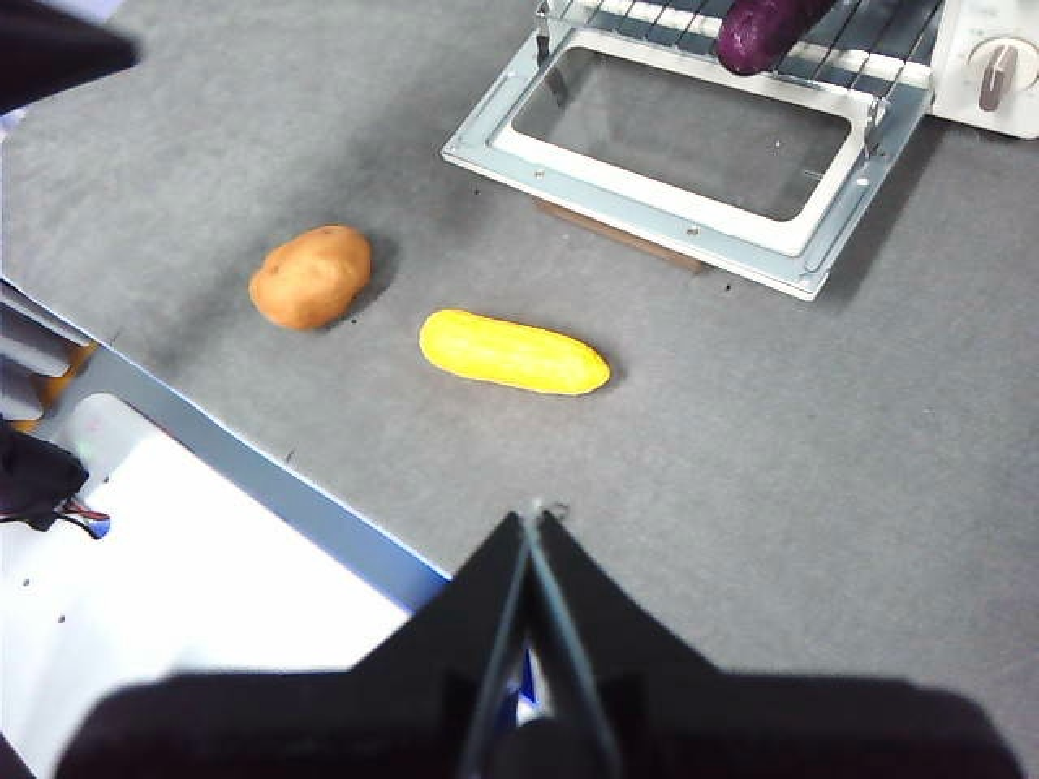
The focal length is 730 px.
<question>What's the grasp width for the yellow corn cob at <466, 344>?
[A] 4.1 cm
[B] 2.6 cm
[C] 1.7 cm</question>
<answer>[A] 4.1 cm</answer>
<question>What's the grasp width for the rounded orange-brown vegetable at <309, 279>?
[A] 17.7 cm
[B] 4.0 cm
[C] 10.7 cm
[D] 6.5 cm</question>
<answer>[D] 6.5 cm</answer>
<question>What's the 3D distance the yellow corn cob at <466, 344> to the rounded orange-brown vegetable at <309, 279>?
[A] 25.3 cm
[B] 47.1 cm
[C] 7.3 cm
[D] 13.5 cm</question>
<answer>[D] 13.5 cm</answer>
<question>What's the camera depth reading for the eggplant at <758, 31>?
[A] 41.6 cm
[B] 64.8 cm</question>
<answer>[A] 41.6 cm</answer>
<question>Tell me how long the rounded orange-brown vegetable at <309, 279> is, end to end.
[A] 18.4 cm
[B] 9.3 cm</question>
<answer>[B] 9.3 cm</answer>
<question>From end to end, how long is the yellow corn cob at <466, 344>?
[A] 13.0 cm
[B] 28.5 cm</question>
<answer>[A] 13.0 cm</answer>
